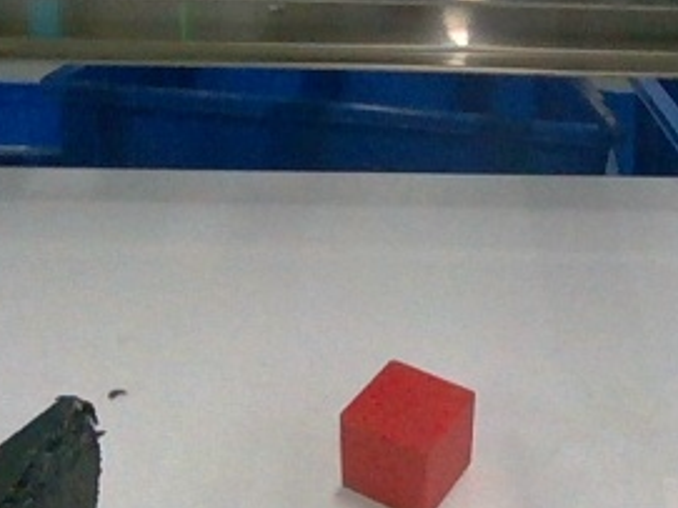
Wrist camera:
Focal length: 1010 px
distance from camera to the magnetic block at (409, 441)? 33.2 centimeters.
Camera-to-white tabletop at (231, 319) range? 44.9 centimeters.
Can you estimate how far the spot at pixel (659, 381) is from the magnetic block at (409, 441)? 13.2 centimeters.
depth from camera for the spot at pixel (203, 484) 36.6 centimeters.
Tell me by how much the spot at pixel (641, 98) is farther from the camera than the spot at pixel (196, 506). 54.6 centimeters.
